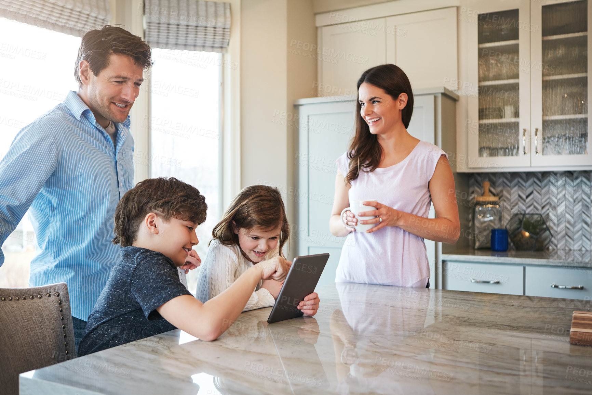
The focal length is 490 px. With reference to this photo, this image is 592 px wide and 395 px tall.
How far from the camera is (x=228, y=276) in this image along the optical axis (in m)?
1.45

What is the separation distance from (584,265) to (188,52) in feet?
8.57

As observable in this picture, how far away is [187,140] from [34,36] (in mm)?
1029

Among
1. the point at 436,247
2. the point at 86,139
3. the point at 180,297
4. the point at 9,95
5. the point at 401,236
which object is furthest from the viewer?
the point at 436,247

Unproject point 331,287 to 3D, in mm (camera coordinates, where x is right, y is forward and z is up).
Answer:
(116, 1610, -294)

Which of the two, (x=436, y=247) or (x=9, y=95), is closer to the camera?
(x=9, y=95)

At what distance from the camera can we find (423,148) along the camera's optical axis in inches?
69.2

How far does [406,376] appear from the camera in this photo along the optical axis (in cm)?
77

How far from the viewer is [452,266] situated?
2896mm

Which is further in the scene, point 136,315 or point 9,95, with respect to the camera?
point 9,95

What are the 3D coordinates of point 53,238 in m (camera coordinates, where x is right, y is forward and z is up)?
(-0.69, 1.39, -0.12)

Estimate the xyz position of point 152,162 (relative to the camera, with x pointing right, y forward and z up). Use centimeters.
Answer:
(-88, 303, 22)

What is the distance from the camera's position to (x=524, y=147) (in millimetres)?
3014

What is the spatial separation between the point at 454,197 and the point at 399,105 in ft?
1.30

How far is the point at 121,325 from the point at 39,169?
0.48 meters

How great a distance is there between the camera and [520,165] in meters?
3.04

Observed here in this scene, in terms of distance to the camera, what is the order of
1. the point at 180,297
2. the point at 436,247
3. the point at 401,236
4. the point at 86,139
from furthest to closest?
1. the point at 436,247
2. the point at 401,236
3. the point at 86,139
4. the point at 180,297

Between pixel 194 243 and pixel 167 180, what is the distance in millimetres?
190

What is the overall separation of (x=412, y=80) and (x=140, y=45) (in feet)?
7.36

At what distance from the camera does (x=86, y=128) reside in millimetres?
1454

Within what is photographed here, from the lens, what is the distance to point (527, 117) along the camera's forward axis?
3004 millimetres

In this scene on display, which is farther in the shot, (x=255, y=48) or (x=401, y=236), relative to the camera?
(x=255, y=48)

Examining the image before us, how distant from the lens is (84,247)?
55.2 inches
